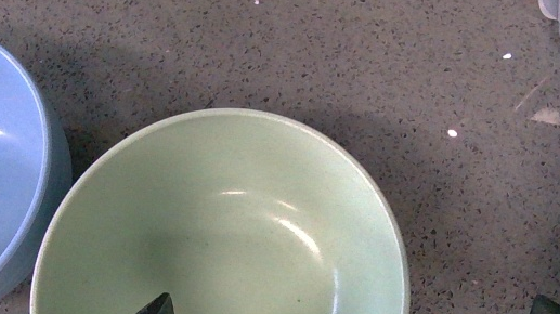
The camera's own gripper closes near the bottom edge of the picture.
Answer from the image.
left/right shift for the blue bowl seen at x=15, y=152 (mm; positive means right) = -159
distance from fingertips to the green bowl seen at x=236, y=211 (mm) = 116
fingertip plane to the blue bowl seen at x=15, y=152 (mm) = 129
